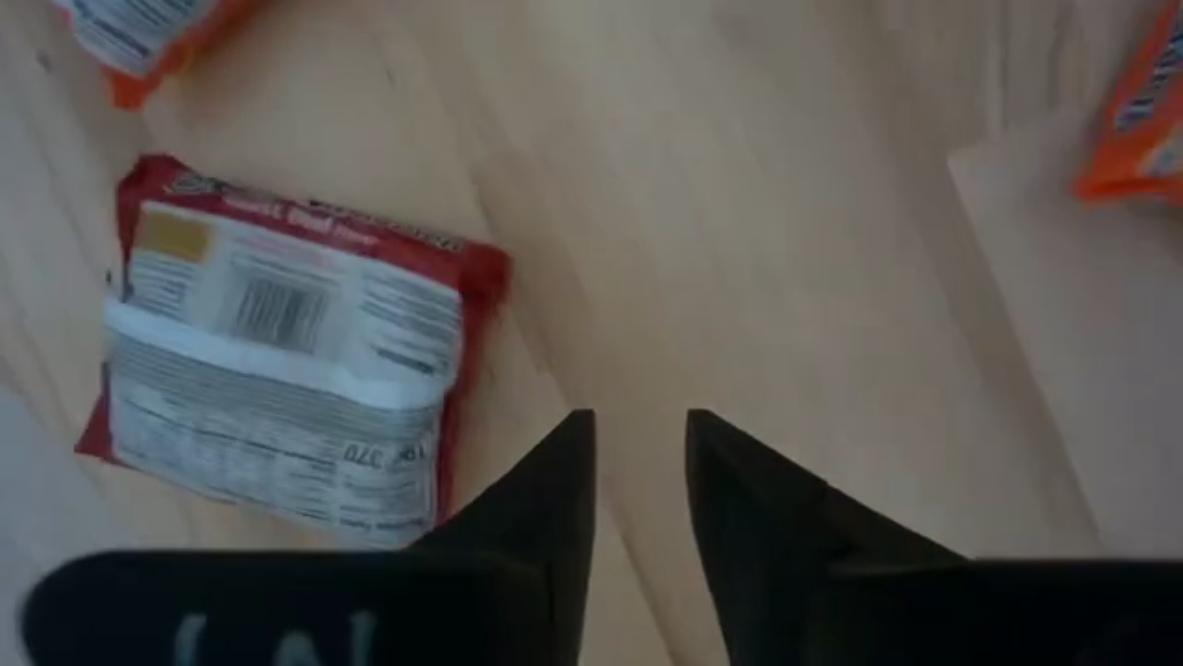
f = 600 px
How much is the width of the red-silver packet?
118 mm.

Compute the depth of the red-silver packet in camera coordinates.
192 mm.

